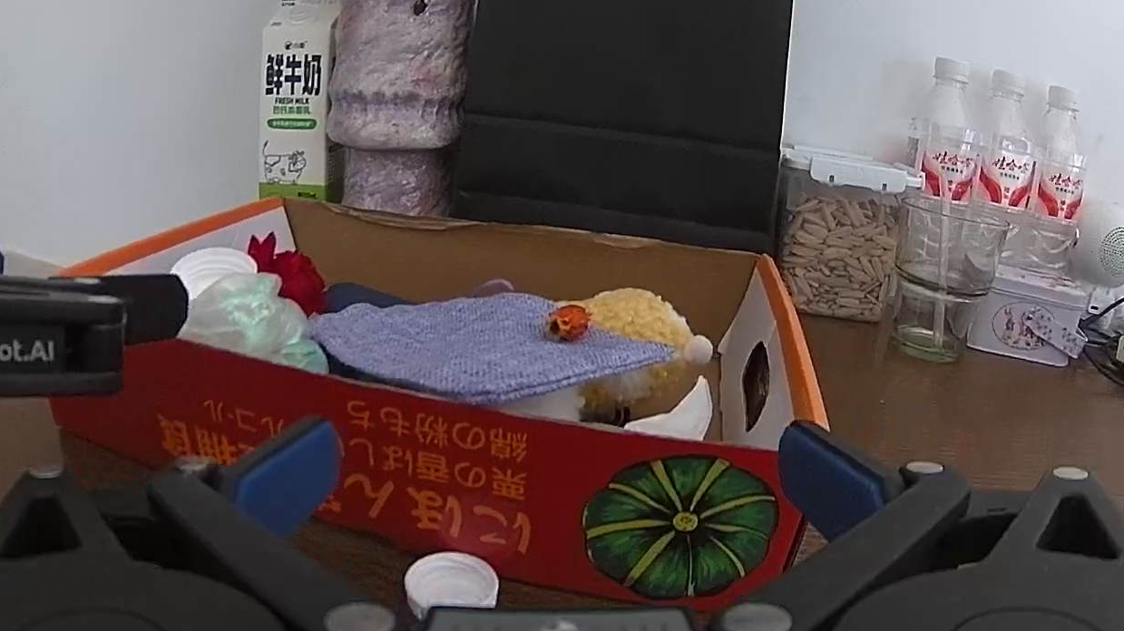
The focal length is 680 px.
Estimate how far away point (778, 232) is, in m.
0.510
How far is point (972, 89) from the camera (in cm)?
50.0
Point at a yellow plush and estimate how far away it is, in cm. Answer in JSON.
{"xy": [638, 315], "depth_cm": 29.2}
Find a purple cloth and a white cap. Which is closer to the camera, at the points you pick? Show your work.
Purple cloth: pixel (471, 347), depth: about 23.1 cm
White cap: pixel (451, 577), depth: about 20.0 cm
Comparison: 20.0 < 23.1
Closer to the camera: white cap
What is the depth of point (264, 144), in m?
0.599
